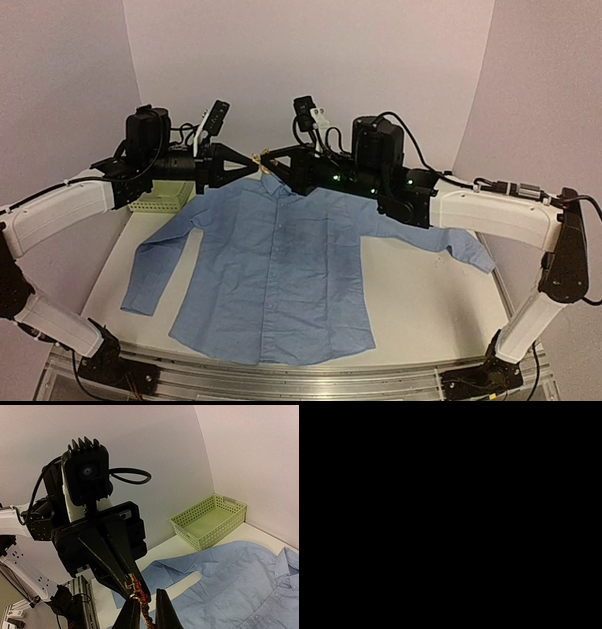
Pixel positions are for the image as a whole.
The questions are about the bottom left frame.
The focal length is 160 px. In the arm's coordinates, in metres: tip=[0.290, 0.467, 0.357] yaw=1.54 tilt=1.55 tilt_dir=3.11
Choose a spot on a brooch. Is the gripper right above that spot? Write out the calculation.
Brooch: pixel (146, 608)
Spot straight below the gripper: (147, 602)
Gap right in the picture ≈ -0.002 m
Gap up in the picture ≈ -0.003 m
Picture right, in the arm's axes = (cos(yaw), sin(yaw)) = (cos(1.54), sin(1.54)) = (0.031, 1.000)
Picture up, in the arm's axes = (-sin(yaw), cos(yaw)) = (-1.000, 0.031)
Move = gap right × picture right + gap up × picture up = -0.002 × (0.031, 1.000) + (-0.003) × (-1.000, 0.031) = (0.003, -0.002) m
Target = tip + move = (0.290, 0.467) + (0.003, -0.002) = (0.293, 0.465) m
Distance to move = √(0.003² + (-0.002)²) = 0.004 m
Lined up (within 0.02 m)? 0.004 < 0.02, so yes
